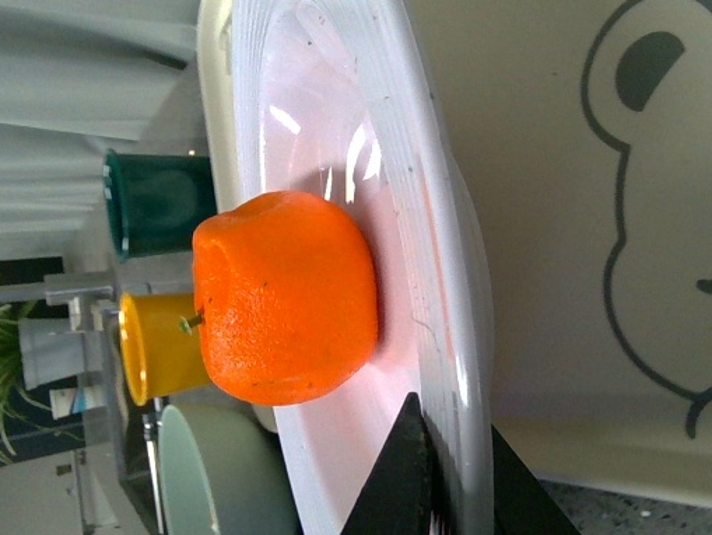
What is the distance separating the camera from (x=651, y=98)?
0.394 ft

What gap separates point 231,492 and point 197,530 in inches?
4.45

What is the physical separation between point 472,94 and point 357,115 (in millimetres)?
35

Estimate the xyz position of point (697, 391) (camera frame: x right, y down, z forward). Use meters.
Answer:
(0.074, 0.027, 0.116)

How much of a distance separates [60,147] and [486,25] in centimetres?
60.4

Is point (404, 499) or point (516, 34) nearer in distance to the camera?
point (404, 499)

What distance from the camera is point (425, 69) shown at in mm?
66

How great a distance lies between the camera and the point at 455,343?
6.5 cm

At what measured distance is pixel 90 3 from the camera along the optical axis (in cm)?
33.8

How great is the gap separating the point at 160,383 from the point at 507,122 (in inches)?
11.22

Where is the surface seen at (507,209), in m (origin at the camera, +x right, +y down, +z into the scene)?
(0.044, -0.017, 0.160)

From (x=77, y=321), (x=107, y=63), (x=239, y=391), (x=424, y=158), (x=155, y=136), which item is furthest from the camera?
(x=77, y=321)

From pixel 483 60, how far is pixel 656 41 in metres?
0.053

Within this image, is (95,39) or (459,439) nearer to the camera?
(459,439)

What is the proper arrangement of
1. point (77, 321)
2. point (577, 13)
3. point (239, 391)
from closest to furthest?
point (577, 13) → point (239, 391) → point (77, 321)

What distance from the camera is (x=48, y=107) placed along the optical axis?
497mm

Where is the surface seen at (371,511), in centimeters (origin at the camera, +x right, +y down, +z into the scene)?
(0.2, 3.1, 6.9)

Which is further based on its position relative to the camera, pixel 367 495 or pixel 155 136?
pixel 155 136

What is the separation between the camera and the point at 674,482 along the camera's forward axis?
0.397 ft

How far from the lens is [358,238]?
0.170m

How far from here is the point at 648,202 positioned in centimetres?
12.3

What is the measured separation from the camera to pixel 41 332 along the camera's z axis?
1389 millimetres
